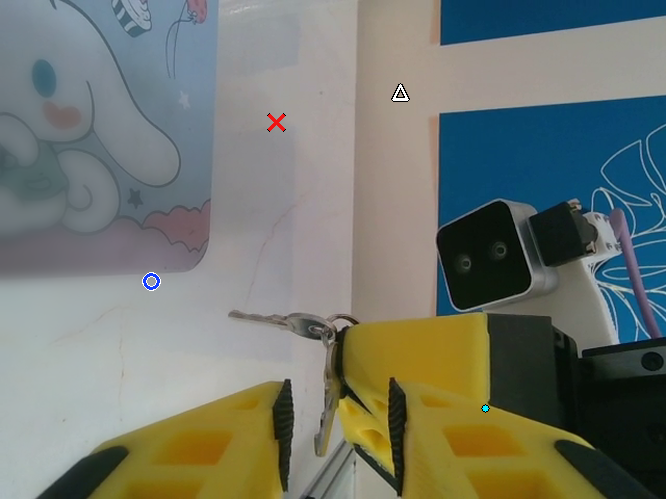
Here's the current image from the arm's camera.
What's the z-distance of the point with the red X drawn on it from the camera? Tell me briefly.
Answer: That's 38.0cm.
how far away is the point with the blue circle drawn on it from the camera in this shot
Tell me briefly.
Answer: Estimated at 22.8cm.
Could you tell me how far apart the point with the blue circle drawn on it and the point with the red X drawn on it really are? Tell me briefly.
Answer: I get 21.0cm.
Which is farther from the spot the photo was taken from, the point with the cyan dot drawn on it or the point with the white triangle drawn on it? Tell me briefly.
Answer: The farther one is the point with the white triangle drawn on it.
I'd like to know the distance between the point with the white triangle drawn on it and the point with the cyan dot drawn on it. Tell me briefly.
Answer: approx 67.4cm
